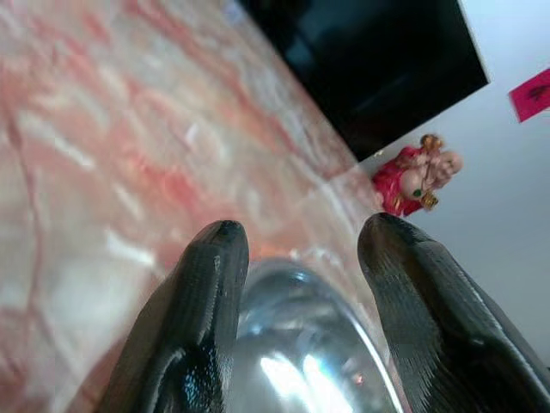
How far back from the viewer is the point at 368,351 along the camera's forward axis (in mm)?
213

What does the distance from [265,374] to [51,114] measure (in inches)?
6.82

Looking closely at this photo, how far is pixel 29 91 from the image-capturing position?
6.78 inches

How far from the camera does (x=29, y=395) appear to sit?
0.110 metres

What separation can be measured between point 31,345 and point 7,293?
20mm

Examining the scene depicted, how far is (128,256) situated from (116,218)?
22 mm

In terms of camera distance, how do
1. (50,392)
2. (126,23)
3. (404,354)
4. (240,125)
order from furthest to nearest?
(240,125) > (126,23) > (50,392) > (404,354)

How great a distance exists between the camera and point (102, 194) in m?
0.177

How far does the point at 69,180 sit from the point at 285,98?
51.0 cm

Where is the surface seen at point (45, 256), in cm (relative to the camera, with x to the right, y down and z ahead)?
(-9.3, 2.0, 13.8)

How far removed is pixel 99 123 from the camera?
20.0cm

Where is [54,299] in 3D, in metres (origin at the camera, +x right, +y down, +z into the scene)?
(-0.086, 0.035, 0.132)

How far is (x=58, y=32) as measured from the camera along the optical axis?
21.3 centimetres

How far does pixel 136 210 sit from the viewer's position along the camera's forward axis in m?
0.189

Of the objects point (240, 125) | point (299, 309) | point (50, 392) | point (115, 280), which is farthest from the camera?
point (240, 125)

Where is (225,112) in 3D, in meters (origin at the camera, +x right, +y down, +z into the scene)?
(-0.055, -0.098, 0.361)

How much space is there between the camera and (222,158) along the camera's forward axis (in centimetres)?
29.9

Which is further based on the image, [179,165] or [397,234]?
[179,165]

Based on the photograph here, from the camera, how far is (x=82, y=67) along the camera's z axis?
213mm

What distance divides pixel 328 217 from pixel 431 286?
0.400 meters

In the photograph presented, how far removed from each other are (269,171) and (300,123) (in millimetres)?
271

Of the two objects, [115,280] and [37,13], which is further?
[37,13]

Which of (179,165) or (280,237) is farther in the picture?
(280,237)
